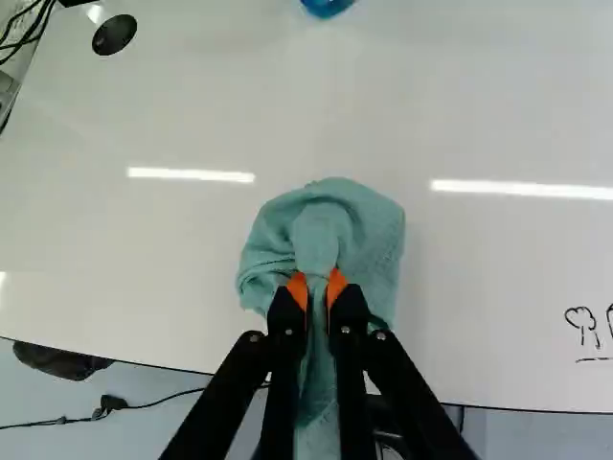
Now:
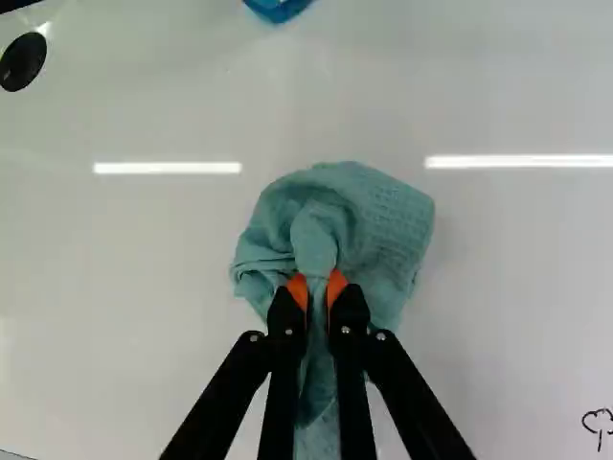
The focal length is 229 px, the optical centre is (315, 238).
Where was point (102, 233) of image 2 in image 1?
[173, 164]
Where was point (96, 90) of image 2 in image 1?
[179, 59]
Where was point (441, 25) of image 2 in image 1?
[452, 24]
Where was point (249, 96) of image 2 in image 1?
[303, 67]
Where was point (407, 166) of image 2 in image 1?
[426, 119]
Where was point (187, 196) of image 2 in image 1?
[247, 138]
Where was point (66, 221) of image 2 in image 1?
[142, 154]
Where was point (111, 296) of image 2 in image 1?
[175, 213]
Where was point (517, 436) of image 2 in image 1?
[521, 337]
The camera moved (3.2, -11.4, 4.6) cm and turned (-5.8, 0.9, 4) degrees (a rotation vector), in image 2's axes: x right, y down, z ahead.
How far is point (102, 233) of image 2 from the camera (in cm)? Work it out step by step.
Match in image 1: (173, 164)
Lens distortion: small
Without the rotation = (173, 164) rotated by (5.8, -0.9, -4) degrees = (157, 147)
Shift in y = 147 − 233 = -86 px
Pixels from centre = 147 − 238 = -91 px
Depth = (focal length × move down − pixels from centre × move ahead) ÷ shift = (229 × (-11.4) − (-91) × 4.6) ÷ (-86) = (-2610.6 − (-418.6)) ÷ (-86) = -2192 ÷ (-86) = 25.5 cm
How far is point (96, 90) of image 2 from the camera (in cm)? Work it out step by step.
Match in image 1: (179, 59)
Lens distortion: too large to triangulate
Estimated depth ≈ 27.1 cm
